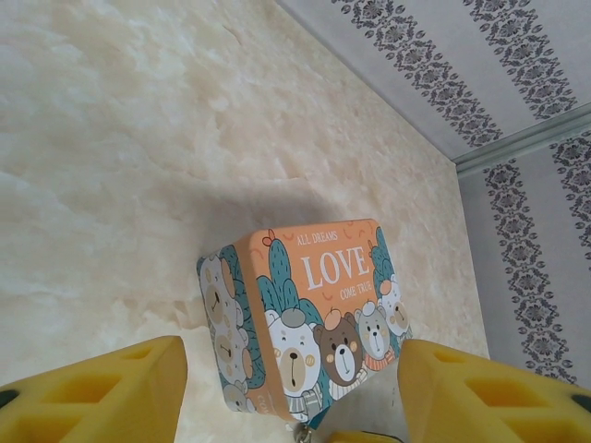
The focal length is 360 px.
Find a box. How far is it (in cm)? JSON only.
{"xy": [308, 317], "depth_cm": 25.9}
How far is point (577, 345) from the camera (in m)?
0.61
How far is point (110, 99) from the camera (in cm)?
28.1
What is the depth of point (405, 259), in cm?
53.4
